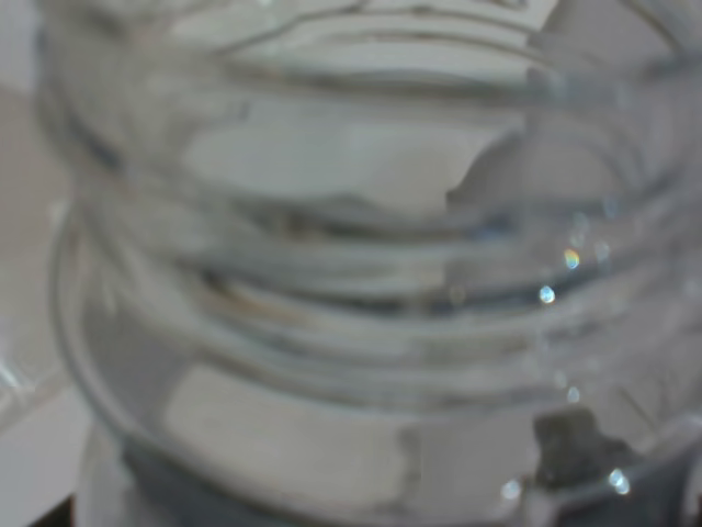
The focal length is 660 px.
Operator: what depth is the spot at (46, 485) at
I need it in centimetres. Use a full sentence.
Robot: Along the camera's viewing axis, the spot at (46, 485) is 22.5 cm out.
